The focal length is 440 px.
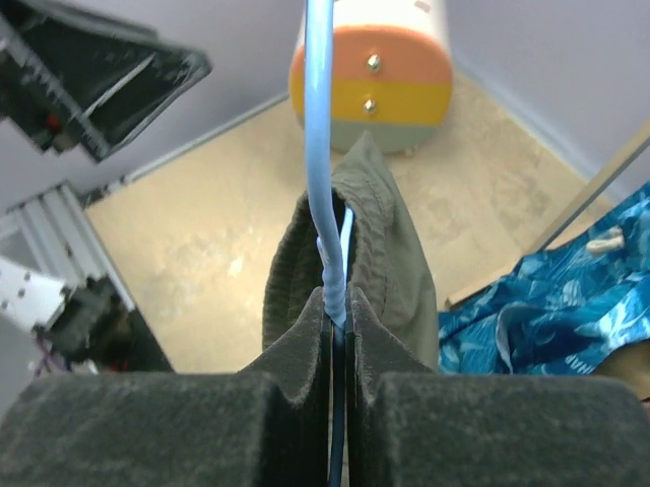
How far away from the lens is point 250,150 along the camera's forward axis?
766mm

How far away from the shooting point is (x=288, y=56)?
811 millimetres

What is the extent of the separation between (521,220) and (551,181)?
0.102 m

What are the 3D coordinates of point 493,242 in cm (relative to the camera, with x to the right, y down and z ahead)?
(26.2, -0.1, 67.5)

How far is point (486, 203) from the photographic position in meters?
0.709

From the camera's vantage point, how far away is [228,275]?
2.177ft

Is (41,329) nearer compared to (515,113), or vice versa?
(41,329)

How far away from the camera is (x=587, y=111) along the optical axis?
685mm

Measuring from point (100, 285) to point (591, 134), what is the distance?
763 millimetres

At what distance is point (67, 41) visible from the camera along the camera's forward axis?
20.4 cm

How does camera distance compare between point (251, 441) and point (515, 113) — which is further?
point (515, 113)

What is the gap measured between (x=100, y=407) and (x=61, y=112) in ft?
0.714

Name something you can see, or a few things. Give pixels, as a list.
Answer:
- shorts (393, 255)
- wire (319, 152)

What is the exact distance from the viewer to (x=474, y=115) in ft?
2.603

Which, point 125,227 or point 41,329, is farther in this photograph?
point 125,227

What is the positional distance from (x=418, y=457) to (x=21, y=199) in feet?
2.793

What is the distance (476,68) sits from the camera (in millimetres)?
837

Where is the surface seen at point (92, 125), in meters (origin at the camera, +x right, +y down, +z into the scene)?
(-0.116, -0.059, 0.225)
